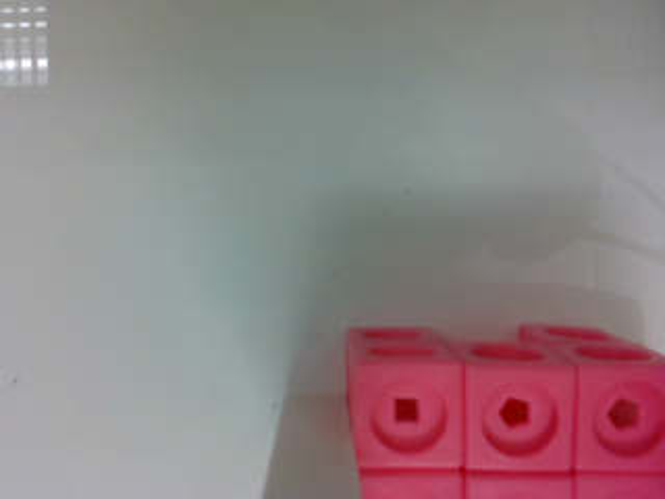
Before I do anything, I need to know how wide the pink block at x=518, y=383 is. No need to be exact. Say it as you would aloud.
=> Two centimetres
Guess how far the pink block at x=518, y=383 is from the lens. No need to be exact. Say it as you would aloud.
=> Eleven centimetres
